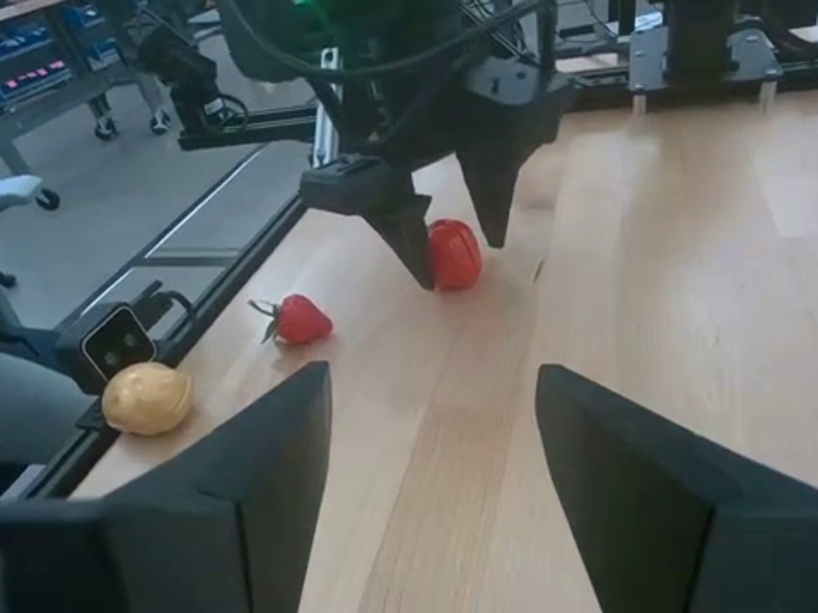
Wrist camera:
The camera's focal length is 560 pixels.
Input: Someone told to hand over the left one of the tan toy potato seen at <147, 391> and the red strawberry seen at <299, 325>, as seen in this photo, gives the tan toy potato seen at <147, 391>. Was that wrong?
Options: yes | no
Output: no
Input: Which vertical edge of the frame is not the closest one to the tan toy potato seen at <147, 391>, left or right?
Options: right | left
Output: right
